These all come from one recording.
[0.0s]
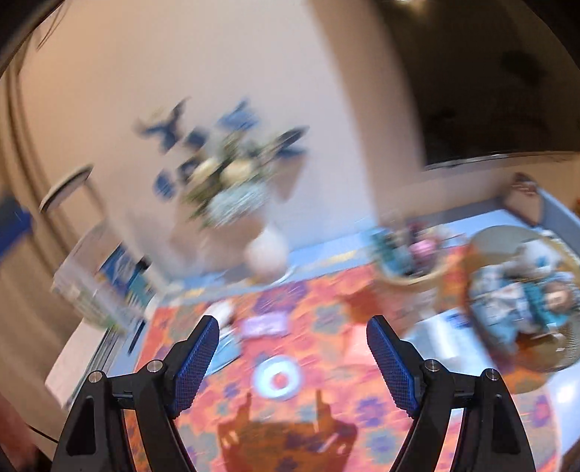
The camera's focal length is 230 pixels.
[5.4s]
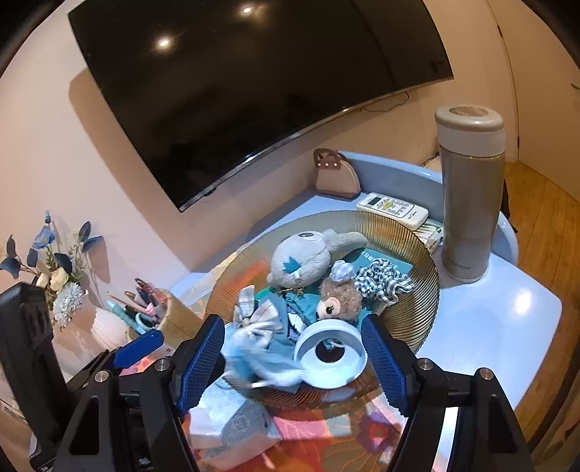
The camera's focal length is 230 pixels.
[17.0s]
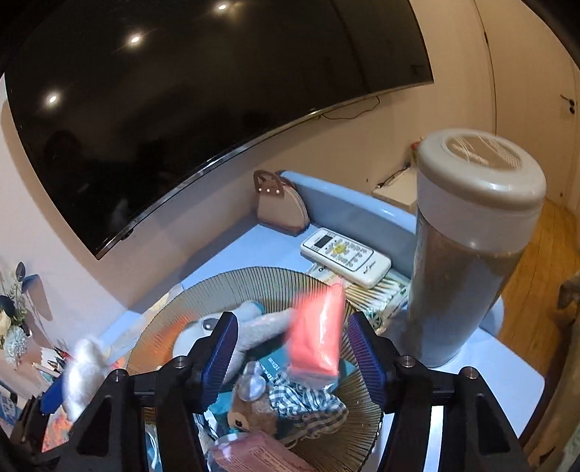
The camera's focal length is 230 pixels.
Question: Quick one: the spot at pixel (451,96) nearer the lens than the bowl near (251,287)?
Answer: no

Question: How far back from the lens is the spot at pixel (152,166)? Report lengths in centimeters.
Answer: roughly 26.3 centimetres

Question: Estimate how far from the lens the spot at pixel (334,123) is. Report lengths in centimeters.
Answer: roughly 53.0 centimetres

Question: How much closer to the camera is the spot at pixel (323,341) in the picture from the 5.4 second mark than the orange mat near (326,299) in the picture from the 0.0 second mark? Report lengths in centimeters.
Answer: 18.6 centimetres

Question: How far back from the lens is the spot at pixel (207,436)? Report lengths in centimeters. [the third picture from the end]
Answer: roughly 22.7 centimetres

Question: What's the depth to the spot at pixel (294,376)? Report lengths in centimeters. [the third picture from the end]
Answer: roughly 28.7 centimetres

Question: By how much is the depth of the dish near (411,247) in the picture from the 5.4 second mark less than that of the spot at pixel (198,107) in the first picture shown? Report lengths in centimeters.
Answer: 13.4 centimetres

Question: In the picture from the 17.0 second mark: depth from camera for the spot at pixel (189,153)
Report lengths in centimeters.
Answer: roughly 28.7 centimetres

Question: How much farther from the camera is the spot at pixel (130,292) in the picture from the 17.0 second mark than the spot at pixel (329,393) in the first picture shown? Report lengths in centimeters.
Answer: 15.1 centimetres

